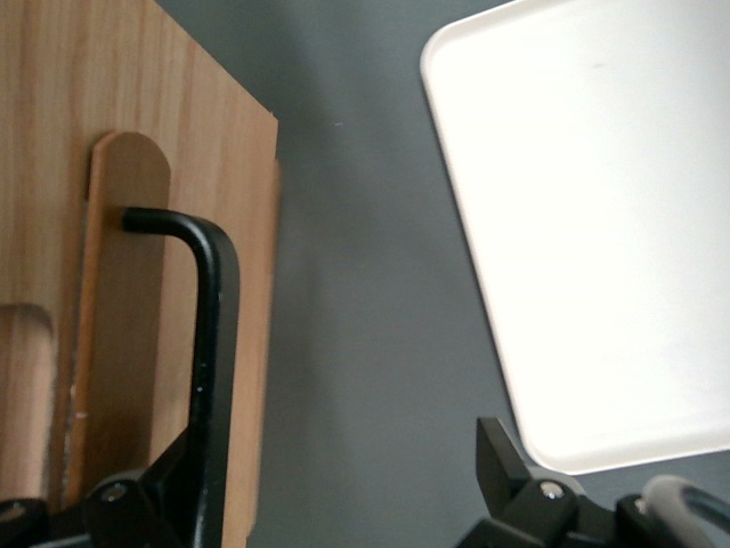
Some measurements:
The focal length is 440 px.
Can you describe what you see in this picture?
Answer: A wooden panel with a black bar handle is on the left, a white tray with rounded corners lies on a grey surface on the right, and black gripper jaws show along the bottom edge.
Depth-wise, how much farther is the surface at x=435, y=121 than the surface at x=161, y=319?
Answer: roughly 0.219 metres
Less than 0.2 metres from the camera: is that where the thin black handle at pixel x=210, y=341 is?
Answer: yep
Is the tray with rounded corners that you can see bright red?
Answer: No, the tray with rounded corners is white.
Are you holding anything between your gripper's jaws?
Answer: No, nothing is between my jaws, though the left one is right by the handle and I can't tell if it's touching it.
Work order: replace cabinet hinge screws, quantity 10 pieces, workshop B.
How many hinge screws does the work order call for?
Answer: The work order calls for 10 pieces.
